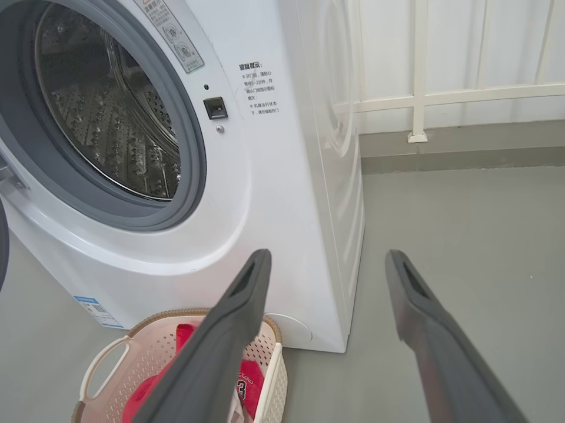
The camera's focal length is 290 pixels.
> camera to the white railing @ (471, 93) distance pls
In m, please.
About 1.037 meters.
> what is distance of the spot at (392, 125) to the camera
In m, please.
About 1.226 meters.
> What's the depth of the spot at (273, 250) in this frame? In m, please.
About 0.407 meters.
